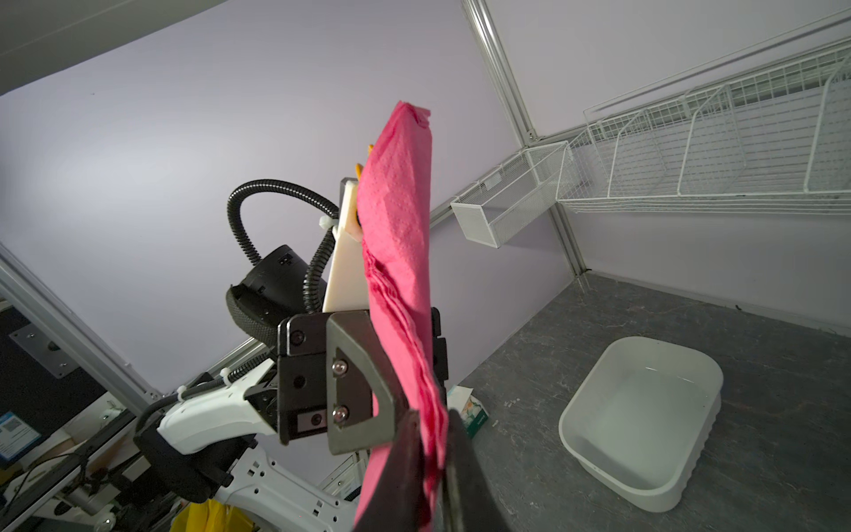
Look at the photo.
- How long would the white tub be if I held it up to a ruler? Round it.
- 0.25 m
